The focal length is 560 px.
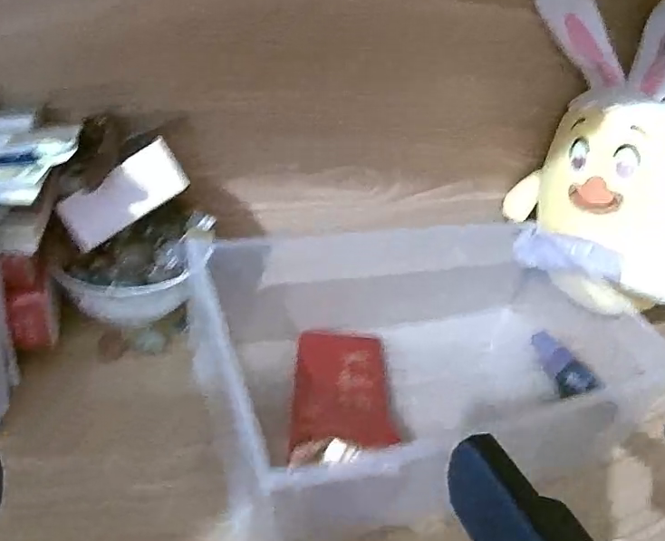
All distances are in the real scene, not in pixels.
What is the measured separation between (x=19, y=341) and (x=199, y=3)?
24.2 cm

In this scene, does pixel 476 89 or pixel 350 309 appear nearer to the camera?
pixel 350 309

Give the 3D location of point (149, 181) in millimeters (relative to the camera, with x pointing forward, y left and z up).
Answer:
(306, 104, 52)

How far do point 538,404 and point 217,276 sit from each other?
0.222 metres

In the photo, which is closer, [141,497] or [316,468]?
[316,468]

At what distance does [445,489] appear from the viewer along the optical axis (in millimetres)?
250

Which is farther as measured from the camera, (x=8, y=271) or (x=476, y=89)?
(x=476, y=89)

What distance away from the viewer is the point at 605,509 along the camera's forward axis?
11.05 inches

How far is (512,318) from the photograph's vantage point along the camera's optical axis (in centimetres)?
42.0

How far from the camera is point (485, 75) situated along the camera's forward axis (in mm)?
426

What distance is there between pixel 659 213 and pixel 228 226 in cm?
33.2

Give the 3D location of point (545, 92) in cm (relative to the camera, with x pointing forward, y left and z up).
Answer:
(45.5, -19.5, 15.6)

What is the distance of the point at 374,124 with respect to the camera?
0.419 m

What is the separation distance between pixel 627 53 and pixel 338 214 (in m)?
0.330

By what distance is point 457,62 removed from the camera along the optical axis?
412mm

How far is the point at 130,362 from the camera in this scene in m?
0.324

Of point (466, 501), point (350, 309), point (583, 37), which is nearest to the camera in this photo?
point (466, 501)

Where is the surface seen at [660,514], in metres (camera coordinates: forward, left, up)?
(0.280, -0.212, -0.145)

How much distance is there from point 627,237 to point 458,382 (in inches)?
6.69

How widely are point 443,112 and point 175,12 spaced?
22.2 centimetres

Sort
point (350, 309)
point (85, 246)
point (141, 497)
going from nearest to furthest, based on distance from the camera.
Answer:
point (141, 497)
point (85, 246)
point (350, 309)

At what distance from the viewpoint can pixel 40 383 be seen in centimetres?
29.6

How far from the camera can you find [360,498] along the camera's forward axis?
222 millimetres
